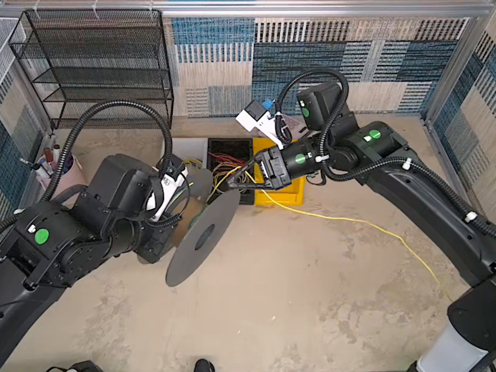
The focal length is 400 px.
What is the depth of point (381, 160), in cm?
52.8
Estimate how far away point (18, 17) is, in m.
0.921
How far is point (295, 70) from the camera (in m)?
1.164
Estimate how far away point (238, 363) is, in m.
0.798
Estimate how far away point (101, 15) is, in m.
0.952
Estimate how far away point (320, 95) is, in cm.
58.8
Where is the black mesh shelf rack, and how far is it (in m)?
(70, 56), 1.085 m
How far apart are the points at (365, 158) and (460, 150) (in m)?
0.770
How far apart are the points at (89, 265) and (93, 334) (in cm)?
50.0
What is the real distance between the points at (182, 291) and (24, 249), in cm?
55.0
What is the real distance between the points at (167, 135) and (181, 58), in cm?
65.8
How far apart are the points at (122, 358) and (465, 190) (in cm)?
98.6
